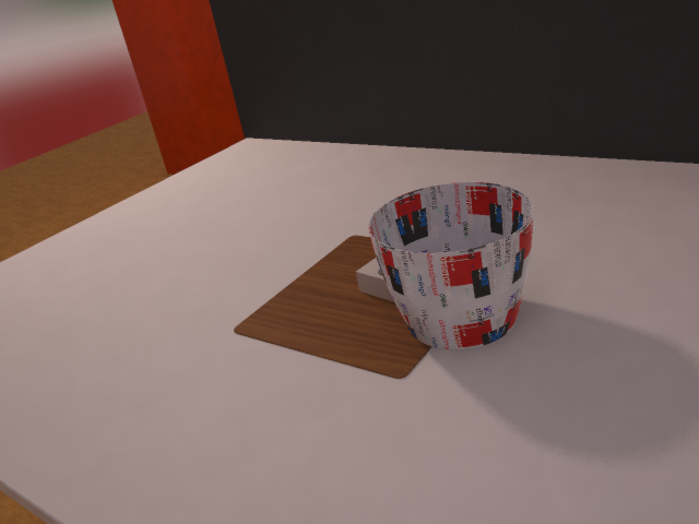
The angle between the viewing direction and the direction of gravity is 63 degrees.
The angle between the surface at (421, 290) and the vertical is 9 degrees.
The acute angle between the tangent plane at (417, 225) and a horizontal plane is 81 degrees.
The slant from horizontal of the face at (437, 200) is 85 degrees.
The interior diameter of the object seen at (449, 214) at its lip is 21.9 centimeters.
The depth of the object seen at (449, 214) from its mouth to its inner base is 16.5 centimeters.
